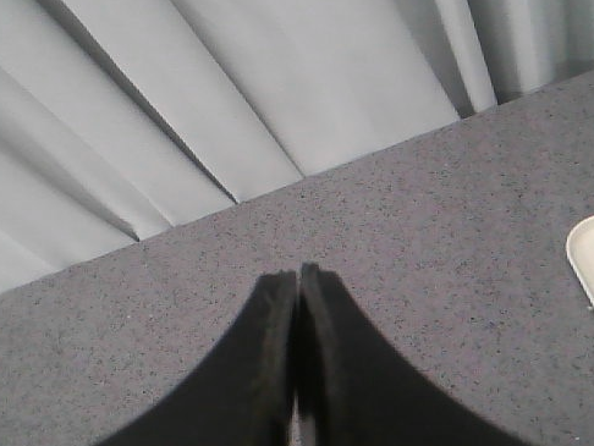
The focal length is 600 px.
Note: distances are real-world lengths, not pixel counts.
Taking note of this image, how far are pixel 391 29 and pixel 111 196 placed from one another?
14.65 inches

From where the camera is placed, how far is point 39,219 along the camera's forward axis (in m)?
0.711

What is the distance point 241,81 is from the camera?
623 mm

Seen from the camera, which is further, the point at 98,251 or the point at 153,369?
the point at 98,251

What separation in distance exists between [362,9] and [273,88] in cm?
13.0

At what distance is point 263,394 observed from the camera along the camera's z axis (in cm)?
7.7

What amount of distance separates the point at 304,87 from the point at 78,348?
1.277 feet

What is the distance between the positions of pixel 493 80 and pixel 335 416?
2.165ft

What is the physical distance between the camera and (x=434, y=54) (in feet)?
2.042

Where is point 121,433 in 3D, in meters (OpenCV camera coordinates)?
(-0.019, 0.023, 0.069)

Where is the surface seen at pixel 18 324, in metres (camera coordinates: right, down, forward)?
(-0.344, 0.124, 0.761)

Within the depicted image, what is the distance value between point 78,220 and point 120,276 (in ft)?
0.276

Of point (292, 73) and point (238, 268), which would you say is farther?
point (238, 268)

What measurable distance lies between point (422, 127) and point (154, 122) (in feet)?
0.970

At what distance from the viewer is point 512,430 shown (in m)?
0.463

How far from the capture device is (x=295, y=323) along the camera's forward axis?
0.110 metres

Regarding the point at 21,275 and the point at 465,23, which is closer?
the point at 465,23

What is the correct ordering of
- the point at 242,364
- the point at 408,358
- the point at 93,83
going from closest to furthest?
the point at 242,364, the point at 408,358, the point at 93,83

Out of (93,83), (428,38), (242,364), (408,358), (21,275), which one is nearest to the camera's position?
(242,364)

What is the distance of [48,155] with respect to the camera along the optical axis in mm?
663

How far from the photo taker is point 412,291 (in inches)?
22.23

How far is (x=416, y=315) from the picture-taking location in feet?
1.803

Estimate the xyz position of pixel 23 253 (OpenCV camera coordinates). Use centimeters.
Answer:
(-34.1, 3.7, 75.9)
